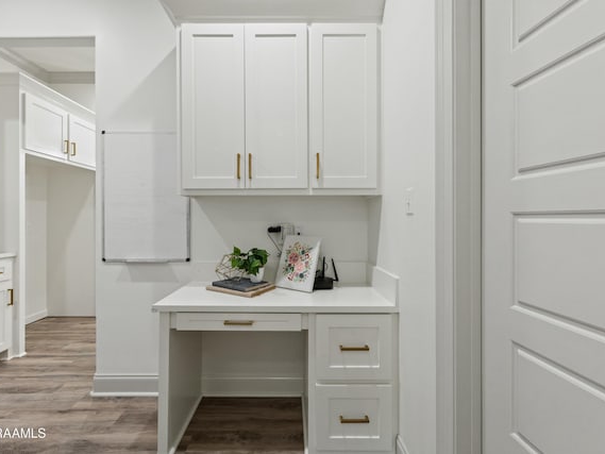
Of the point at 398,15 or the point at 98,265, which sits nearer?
the point at 398,15

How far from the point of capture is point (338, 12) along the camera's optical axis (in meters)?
2.19

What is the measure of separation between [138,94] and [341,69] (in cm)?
132

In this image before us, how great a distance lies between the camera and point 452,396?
130 centimetres

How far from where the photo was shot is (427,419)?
4.88ft

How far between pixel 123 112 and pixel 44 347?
7.72 ft

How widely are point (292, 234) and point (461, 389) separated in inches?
57.5

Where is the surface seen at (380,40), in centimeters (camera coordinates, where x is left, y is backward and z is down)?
(-43, -221, -102)

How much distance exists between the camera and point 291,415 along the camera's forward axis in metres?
2.34

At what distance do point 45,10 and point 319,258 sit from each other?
93.3 inches

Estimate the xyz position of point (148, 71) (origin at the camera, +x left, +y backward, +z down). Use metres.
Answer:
(0.99, -2.54, -1.00)

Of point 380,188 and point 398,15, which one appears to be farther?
point 380,188

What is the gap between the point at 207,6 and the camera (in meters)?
2.17

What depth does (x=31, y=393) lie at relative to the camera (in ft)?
8.36

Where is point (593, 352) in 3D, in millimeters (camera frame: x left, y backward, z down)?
(-612, -857, 264)

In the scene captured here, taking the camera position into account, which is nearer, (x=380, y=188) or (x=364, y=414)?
(x=364, y=414)

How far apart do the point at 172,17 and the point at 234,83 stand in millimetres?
506

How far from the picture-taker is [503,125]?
1165 millimetres

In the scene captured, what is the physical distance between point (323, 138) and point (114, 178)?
1375 millimetres

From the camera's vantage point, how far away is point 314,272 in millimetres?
2268

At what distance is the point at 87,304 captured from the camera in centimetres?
456
